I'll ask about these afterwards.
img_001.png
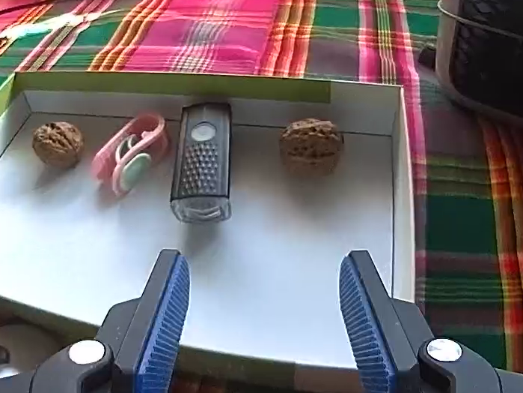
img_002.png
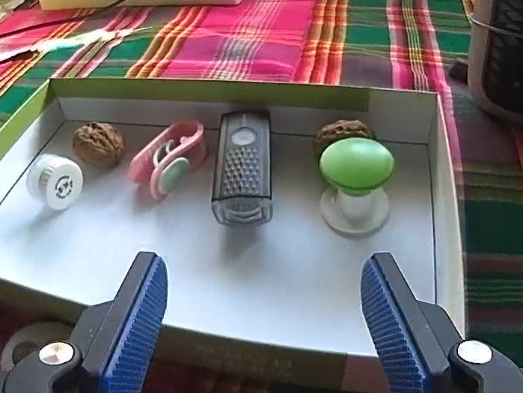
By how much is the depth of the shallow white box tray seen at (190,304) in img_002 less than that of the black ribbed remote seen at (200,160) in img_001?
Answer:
2.9 cm
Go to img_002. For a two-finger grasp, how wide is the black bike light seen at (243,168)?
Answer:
2.7 cm
